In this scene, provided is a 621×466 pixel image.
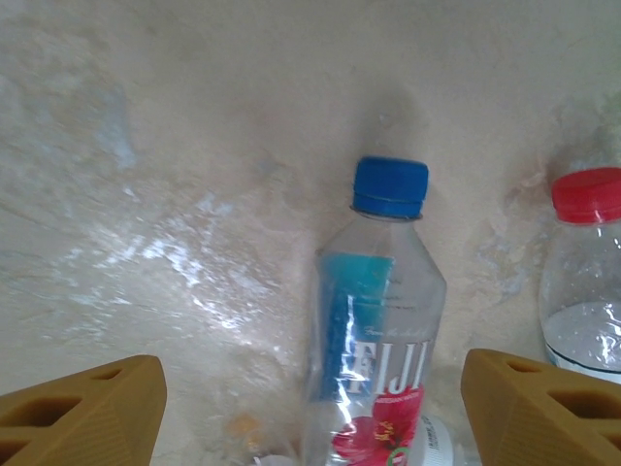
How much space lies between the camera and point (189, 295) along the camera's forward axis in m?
0.194

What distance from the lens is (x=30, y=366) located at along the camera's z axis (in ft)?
0.637

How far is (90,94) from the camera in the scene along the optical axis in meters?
0.160

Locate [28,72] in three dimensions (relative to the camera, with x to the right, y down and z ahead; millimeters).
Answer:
(-115, -65, 154)

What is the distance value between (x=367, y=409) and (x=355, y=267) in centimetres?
6.0

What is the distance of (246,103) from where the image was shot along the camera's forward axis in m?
0.170

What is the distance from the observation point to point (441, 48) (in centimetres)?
17.4

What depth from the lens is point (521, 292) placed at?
0.222m

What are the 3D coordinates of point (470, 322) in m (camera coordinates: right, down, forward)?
(0.097, 0.055, 0.224)

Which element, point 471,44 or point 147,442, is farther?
point 471,44

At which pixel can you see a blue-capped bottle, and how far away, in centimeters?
(374, 320), 14.9 centimeters

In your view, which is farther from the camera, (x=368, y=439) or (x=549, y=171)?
(x=549, y=171)

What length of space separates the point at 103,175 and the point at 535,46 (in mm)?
212

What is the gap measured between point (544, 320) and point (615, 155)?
0.100 meters

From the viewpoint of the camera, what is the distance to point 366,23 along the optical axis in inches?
6.55

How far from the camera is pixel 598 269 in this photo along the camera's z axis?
0.213 meters

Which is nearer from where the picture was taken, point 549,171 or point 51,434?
point 51,434

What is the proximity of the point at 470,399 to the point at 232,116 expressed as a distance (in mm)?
142
